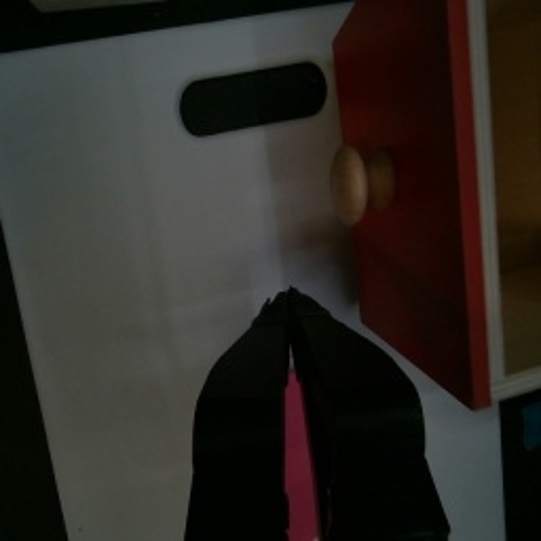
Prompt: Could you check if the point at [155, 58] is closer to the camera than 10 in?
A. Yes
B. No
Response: A

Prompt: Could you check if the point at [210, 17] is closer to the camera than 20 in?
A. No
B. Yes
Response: B

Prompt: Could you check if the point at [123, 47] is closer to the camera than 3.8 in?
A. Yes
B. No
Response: B

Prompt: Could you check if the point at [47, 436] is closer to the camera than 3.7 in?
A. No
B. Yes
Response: A

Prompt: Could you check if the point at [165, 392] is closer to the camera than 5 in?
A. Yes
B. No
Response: B

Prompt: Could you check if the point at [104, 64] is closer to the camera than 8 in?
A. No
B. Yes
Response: B

